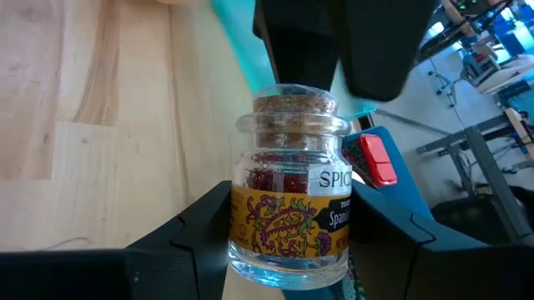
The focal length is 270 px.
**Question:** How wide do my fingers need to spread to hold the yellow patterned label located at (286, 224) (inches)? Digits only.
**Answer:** 0.7

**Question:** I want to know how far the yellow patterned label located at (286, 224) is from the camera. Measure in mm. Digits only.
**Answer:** 77

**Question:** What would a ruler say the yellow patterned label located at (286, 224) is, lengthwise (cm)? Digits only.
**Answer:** 3.7

